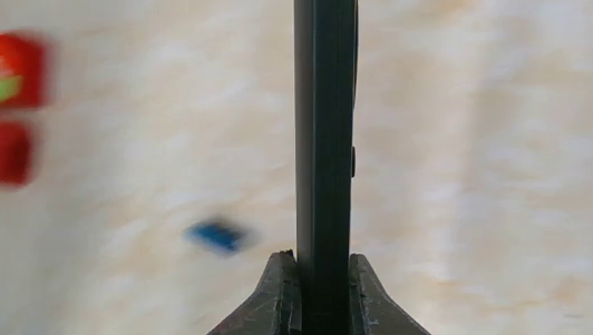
Q1. What's the range from the camera to pixel 272,117? Don't use digits.
A1. thirty-eight centimetres

Q2. Tell me if pixel 467,331 is nearer to the camera than 42 centimetres.
A2. yes

Q3. Pixel 137,63 vs pixel 396,289: is the first one farther from the camera?
A3. yes

